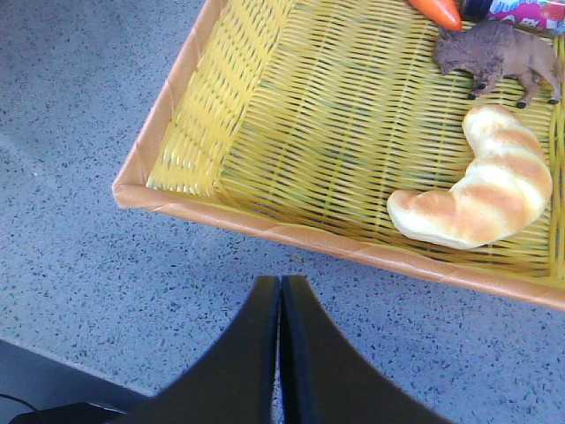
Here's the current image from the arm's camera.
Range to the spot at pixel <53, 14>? 37.4 cm
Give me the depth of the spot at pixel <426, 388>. 25.1 cm
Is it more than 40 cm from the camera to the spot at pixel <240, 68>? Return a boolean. False
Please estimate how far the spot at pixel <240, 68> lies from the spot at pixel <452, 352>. 22.9 cm
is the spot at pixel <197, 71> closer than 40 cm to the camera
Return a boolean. True
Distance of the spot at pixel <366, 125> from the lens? 31.5 cm
